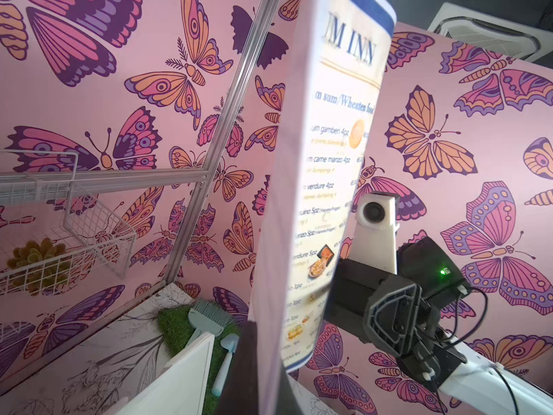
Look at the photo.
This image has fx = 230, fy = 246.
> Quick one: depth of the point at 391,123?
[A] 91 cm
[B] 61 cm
B
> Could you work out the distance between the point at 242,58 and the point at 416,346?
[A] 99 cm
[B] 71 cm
B
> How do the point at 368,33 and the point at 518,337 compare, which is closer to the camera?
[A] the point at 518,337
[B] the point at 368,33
B
